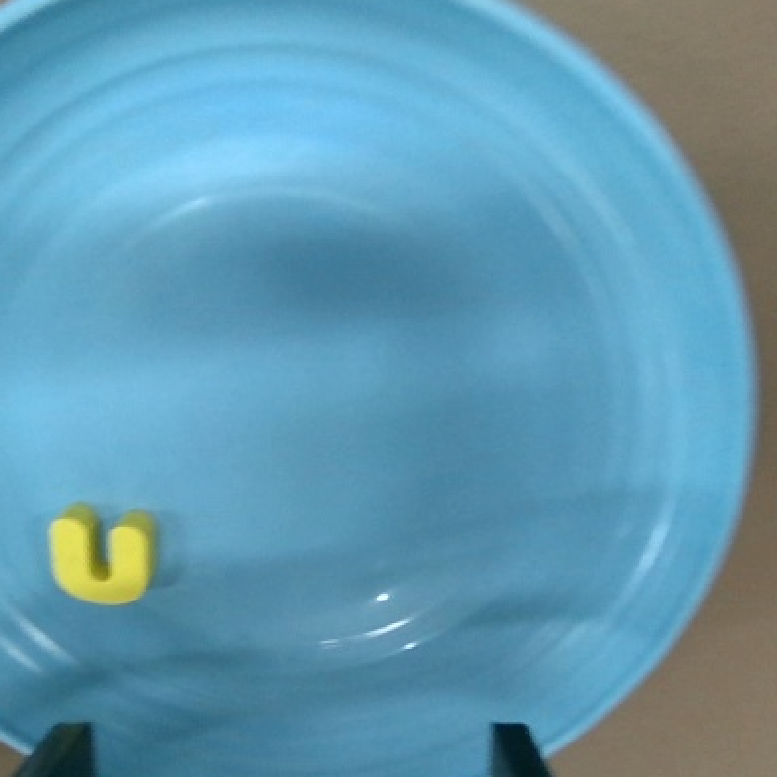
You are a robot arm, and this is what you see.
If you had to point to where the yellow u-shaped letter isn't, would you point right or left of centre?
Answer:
Right.
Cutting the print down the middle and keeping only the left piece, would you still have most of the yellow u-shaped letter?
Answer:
Yes.
